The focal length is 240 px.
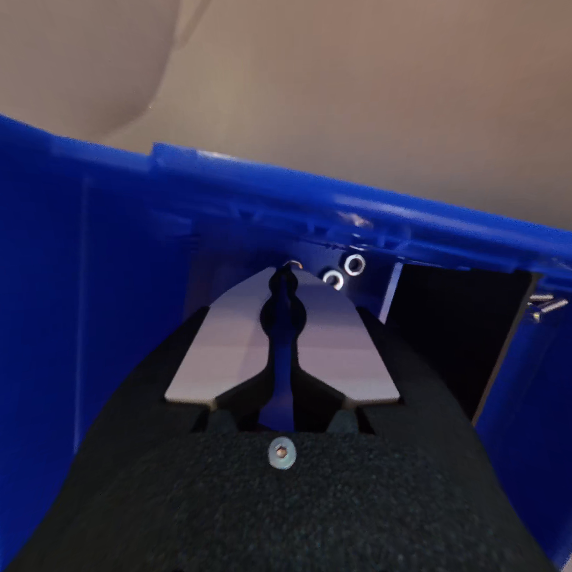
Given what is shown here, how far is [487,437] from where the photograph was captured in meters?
0.19

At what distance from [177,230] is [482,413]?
0.25 meters

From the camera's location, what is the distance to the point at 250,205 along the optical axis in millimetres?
64

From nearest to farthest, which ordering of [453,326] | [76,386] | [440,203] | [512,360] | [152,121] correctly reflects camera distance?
[440,203], [76,386], [453,326], [152,121], [512,360]

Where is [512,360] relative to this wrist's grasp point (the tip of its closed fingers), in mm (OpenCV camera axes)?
(168, 64, 33)

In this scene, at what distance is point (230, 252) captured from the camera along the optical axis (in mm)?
148

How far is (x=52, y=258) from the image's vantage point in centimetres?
6.3

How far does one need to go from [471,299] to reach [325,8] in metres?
0.16

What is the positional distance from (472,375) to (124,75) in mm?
215

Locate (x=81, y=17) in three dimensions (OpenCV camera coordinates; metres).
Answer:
(-0.102, -0.134, 0.120)

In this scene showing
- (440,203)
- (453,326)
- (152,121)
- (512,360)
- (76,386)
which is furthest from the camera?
(512,360)

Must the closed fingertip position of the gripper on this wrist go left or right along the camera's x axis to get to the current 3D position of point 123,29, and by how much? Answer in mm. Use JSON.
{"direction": "left", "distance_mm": 82}

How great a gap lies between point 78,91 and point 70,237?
4.71 inches

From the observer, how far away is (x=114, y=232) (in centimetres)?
8.1

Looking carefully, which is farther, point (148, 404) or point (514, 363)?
point (514, 363)

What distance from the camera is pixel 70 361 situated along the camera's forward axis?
0.08m

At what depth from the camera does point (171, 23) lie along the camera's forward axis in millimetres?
123

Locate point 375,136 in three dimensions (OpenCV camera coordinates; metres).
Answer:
(0.052, -0.087, 0.141)

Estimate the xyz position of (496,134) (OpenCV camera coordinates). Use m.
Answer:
(0.126, -0.091, 0.144)

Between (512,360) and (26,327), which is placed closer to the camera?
(26,327)

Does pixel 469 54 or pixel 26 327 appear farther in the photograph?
pixel 469 54

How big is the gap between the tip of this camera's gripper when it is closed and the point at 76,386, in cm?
10.3

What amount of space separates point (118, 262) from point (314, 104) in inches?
5.12

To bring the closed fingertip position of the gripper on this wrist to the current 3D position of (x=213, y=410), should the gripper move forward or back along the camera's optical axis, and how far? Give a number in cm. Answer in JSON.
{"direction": "back", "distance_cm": 8.2}

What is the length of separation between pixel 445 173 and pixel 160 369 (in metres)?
0.18

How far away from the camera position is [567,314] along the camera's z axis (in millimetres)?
164

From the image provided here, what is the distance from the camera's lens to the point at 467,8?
0.13 meters
